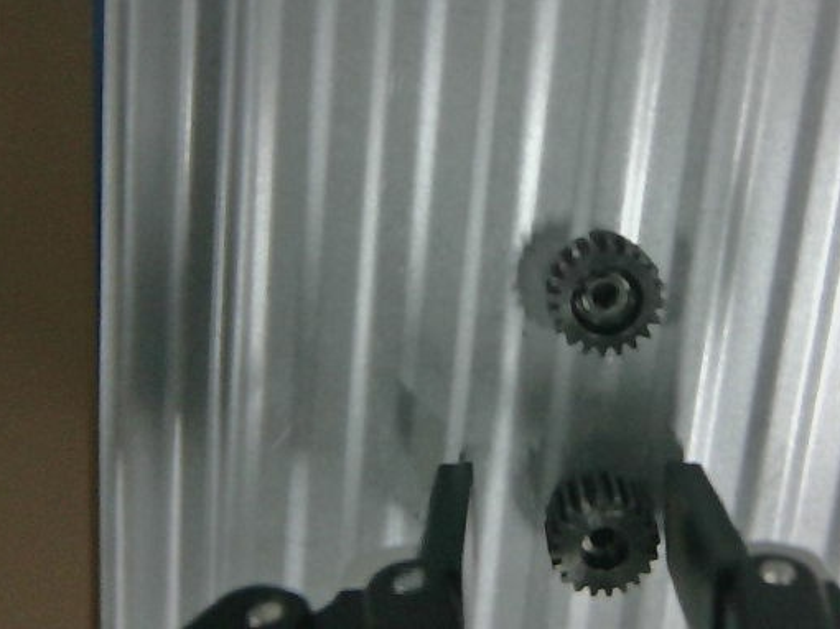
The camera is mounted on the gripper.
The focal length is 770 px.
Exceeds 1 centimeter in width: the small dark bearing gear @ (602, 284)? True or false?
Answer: true
